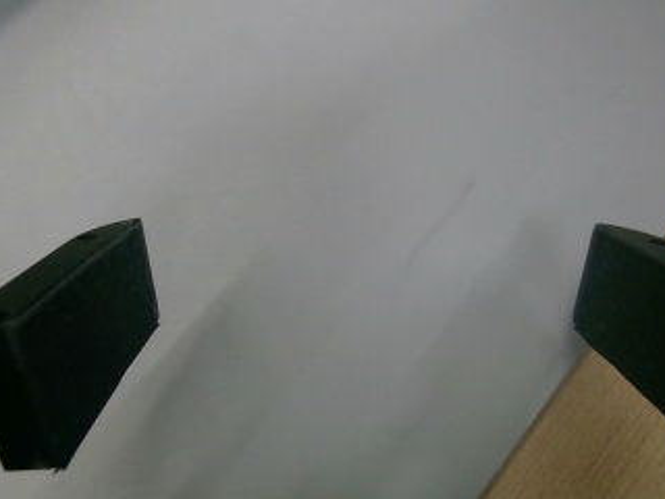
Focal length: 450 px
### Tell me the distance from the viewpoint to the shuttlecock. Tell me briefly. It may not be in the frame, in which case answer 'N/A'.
N/A

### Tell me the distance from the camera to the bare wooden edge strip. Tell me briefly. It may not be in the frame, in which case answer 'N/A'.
The bare wooden edge strip sits about 10 cm away.

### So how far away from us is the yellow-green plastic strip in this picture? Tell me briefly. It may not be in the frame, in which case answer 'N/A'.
N/A

